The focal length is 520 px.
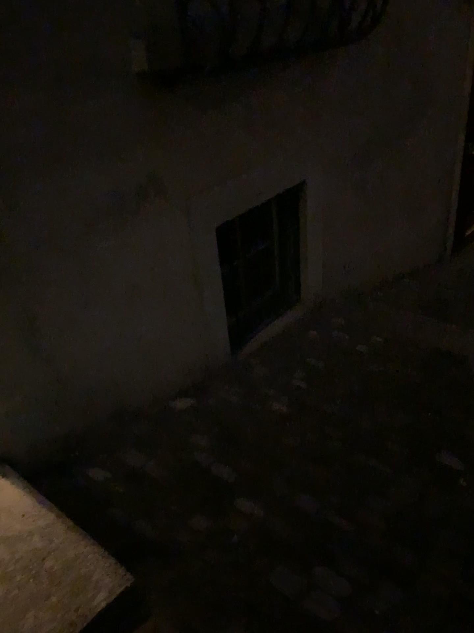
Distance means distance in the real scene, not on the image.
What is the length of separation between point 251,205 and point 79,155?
1.04 meters

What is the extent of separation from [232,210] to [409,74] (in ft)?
5.94

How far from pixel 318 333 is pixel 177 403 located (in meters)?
1.03

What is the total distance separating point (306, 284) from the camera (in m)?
3.16

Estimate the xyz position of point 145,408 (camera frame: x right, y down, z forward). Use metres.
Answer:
(-0.38, 0.41, 2.18)

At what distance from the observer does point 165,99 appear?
1886 millimetres

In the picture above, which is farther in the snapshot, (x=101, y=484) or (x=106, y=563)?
(x=101, y=484)

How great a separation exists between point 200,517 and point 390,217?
8.87 feet

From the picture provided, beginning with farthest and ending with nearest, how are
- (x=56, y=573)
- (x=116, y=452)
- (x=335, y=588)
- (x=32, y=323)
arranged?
1. (x=116, y=452)
2. (x=32, y=323)
3. (x=335, y=588)
4. (x=56, y=573)

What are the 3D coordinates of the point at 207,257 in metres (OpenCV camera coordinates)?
(-0.13, -0.23, 2.32)

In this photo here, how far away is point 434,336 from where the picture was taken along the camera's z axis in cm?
293

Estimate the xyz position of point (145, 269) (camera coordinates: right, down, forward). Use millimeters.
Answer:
(-349, -155, 2020)

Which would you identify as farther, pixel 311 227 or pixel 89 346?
pixel 311 227

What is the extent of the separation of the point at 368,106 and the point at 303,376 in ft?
5.46

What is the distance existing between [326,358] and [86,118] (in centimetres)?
165

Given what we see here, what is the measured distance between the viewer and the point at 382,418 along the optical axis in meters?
2.21

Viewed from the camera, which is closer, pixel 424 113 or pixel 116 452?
pixel 116 452

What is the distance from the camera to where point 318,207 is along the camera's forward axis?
298 cm

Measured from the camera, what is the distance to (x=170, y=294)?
2.17 meters

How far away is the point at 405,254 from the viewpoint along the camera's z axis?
4.02 meters

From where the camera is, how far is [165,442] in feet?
6.59

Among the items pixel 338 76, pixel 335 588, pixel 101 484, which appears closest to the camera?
pixel 335 588

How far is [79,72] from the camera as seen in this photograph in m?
1.58
